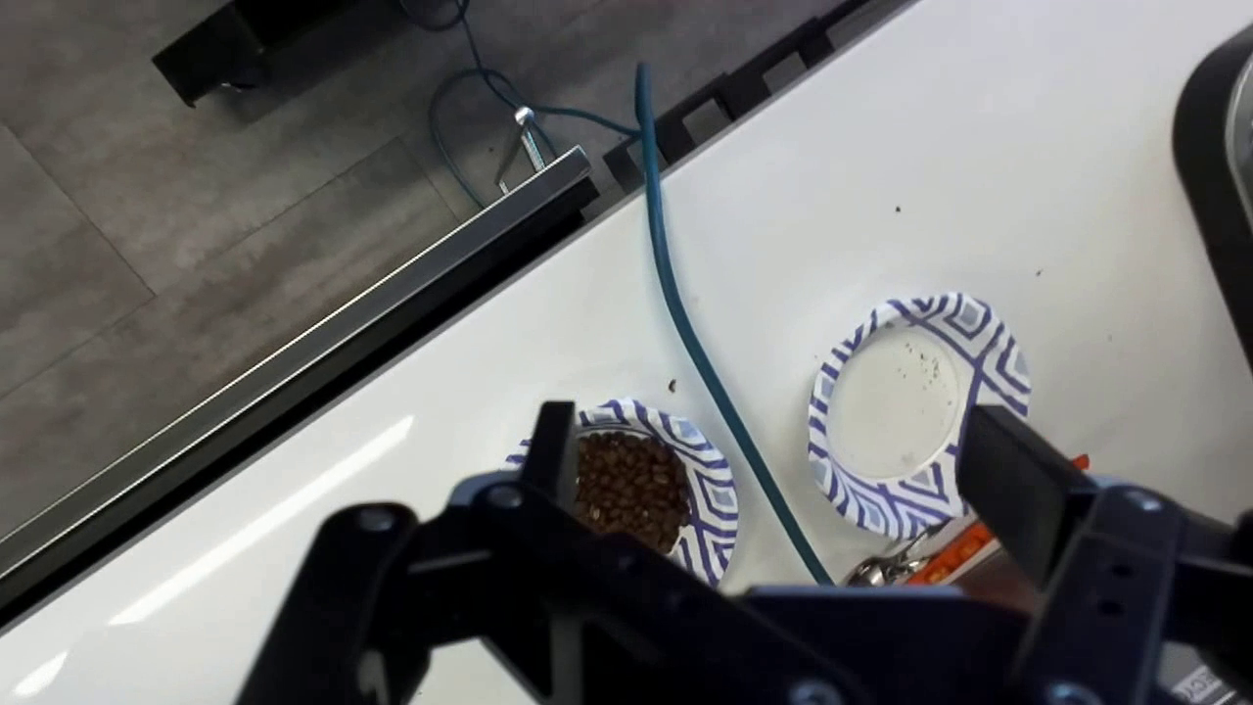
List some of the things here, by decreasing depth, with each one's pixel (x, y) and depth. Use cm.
- orange plastic object: [977, 537], 48.2 cm
- patterned paper bowl: [889, 405], 47.0 cm
- patterned paper bowl: [705, 545], 43.0 cm
- brown coffee beans: [634, 485], 42.8 cm

